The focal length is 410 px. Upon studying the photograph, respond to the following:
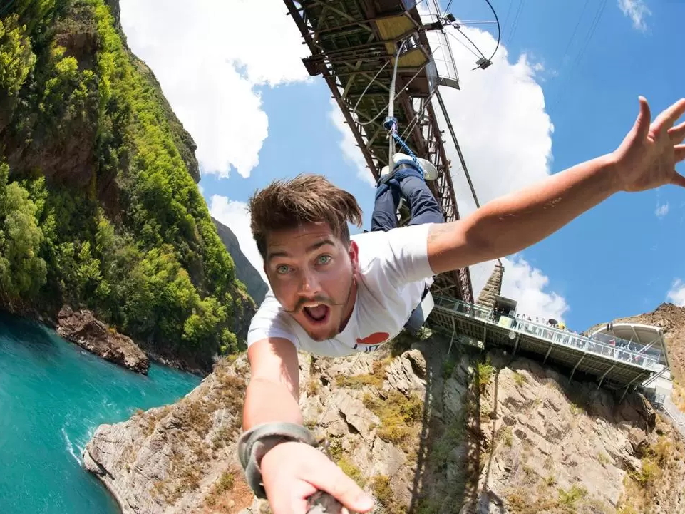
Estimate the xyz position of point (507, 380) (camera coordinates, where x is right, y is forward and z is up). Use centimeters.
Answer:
(494, 1220, -369)

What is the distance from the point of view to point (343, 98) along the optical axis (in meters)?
8.79

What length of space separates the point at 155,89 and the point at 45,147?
40.9m

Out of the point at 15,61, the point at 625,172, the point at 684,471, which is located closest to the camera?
the point at 625,172

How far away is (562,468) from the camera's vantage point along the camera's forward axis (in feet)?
33.5

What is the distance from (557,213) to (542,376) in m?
12.9

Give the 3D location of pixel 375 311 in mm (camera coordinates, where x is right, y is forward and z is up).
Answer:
(180, 2240, -299)

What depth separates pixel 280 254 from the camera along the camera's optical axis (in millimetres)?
1839

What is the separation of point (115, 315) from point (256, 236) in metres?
40.5

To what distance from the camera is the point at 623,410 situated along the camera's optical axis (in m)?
11.9

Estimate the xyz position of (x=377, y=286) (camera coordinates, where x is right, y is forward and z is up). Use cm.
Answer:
(18, 212, -15)

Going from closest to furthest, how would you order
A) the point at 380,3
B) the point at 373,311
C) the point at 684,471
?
the point at 373,311 → the point at 380,3 → the point at 684,471

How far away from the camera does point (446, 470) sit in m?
10.3

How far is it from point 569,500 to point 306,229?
1113cm

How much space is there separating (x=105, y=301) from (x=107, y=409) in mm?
19582

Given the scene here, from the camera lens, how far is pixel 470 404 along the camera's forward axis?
37.9 feet

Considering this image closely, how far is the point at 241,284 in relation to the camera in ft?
236

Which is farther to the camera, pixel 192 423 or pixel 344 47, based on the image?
pixel 192 423

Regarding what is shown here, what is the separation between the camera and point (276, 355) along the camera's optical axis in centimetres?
193

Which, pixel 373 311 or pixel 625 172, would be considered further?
pixel 373 311

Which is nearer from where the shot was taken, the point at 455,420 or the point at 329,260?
the point at 329,260

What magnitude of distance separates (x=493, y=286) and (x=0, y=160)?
29.6 m

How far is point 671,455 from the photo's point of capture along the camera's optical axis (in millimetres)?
10701
